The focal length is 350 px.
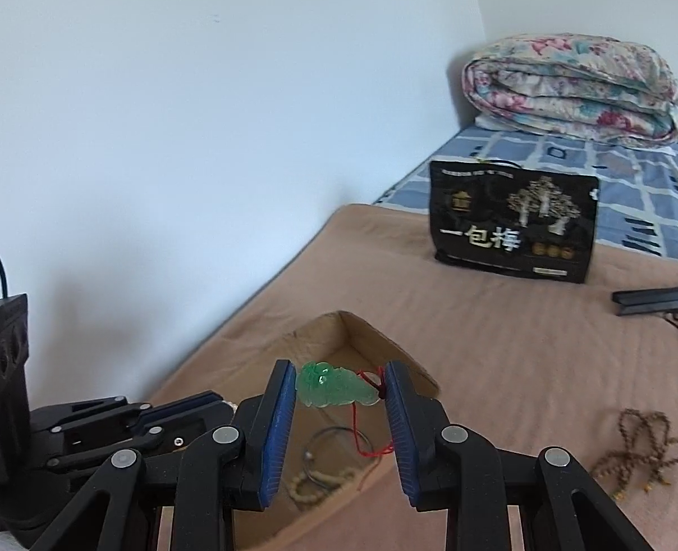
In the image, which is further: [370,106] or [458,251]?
[370,106]

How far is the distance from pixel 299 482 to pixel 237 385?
0.415 feet

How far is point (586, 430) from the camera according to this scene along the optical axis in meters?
0.248

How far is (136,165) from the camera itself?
37.5 centimetres

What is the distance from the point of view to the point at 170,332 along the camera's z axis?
0.468 meters

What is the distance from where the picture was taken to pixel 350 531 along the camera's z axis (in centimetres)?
24.7

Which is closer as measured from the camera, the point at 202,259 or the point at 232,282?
the point at 202,259

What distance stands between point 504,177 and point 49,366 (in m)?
0.644

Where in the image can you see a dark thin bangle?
(328, 455)

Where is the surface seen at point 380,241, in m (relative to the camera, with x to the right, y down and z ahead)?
(0.071, -0.058, 0.590)

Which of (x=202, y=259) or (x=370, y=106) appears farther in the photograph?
(x=370, y=106)

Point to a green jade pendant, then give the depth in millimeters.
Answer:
(333, 385), 120 millimeters

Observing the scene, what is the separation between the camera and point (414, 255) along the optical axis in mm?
535

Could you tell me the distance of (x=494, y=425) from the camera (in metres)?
0.292

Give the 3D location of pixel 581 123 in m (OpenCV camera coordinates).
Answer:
(0.722, -0.457, 0.771)

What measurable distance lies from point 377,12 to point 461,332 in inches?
28.44

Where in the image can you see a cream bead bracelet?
(311,488)

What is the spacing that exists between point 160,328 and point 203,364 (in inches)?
3.27

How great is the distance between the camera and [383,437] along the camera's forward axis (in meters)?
0.311

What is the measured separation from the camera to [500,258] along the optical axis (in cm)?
43.8
